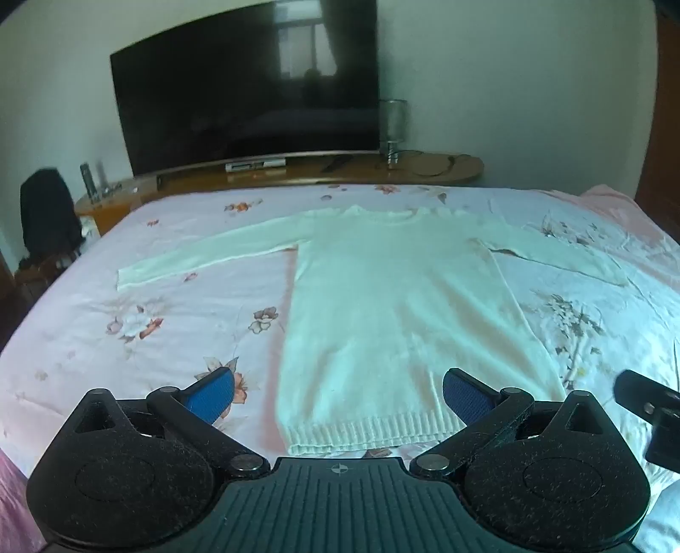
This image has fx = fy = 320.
Estimate how far the spot at x=143, y=156 lies from the spot at x=256, y=236 in the physical scene. (in centimeters)
Estimated: 110.4 centimetres.

What depth does the camera see the spot at x=460, y=201 at? (in centimeters)
The spot at x=460, y=201 sits about 77.7 centimetres away.

Which is closer to where the photo was taken from, the spot at x=491, y=440 or the spot at x=85, y=230?
The spot at x=491, y=440 is closer.

Find which of the spot at x=256, y=236 and the spot at x=330, y=402 lies farther from the camera.
The spot at x=256, y=236 is farther.

Estimate the distance that separates the spot at x=330, y=402 and the spot at x=491, y=440. (in centimeters)
My estimate is 29.2 centimetres.

